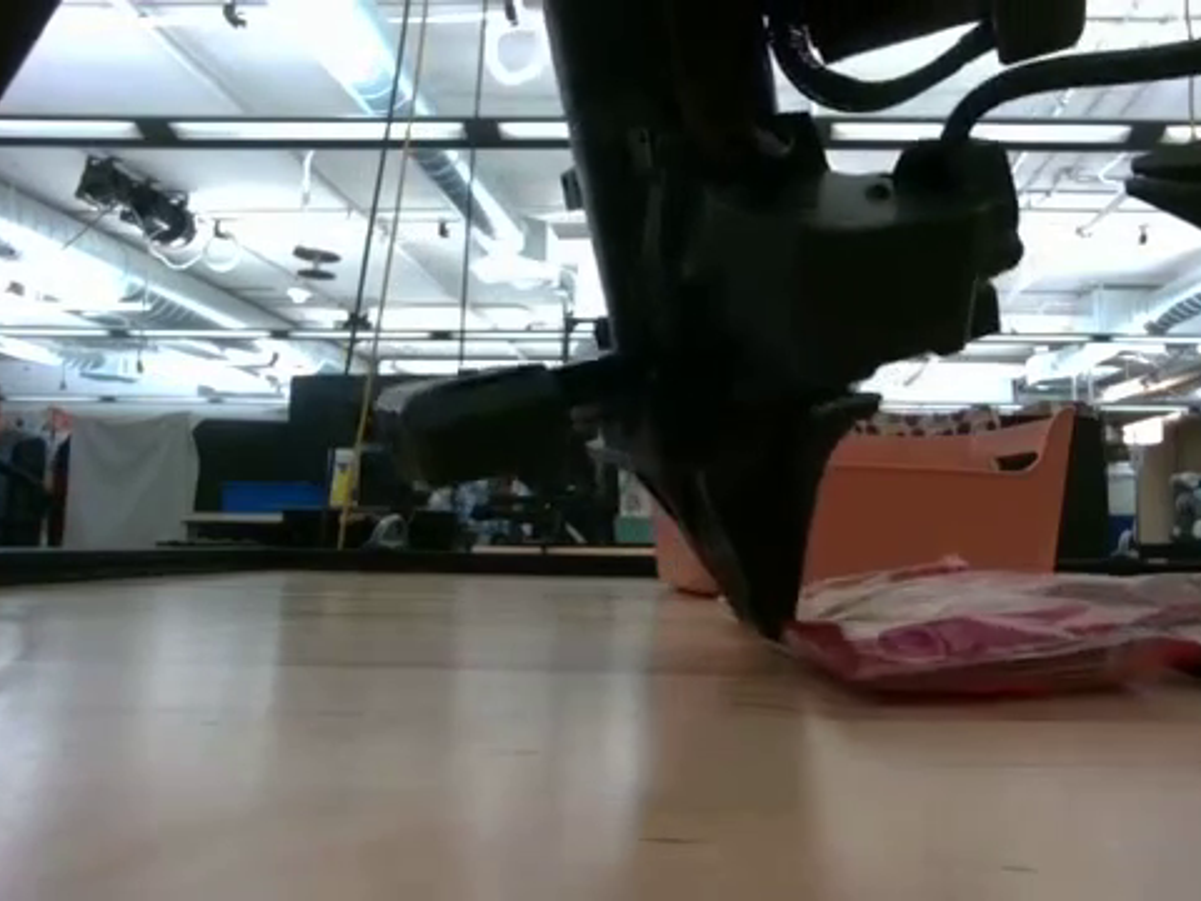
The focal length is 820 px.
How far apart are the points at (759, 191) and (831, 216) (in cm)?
2.9
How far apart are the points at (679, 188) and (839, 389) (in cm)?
8.0
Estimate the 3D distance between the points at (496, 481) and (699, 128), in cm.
9.7
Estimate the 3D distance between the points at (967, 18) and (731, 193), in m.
0.075
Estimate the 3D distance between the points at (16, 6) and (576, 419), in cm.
34.8
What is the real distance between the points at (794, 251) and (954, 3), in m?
0.080
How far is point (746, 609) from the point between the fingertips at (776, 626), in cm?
1.1
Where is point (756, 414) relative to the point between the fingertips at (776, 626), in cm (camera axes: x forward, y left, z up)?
-0.9, 0.7, 6.6
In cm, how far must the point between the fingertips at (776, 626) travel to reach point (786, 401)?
7.1
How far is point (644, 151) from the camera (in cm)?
19.5
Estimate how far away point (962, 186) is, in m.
0.181
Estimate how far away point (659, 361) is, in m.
0.220
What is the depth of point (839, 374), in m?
0.166
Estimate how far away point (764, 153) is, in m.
0.206
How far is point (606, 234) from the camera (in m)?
0.213
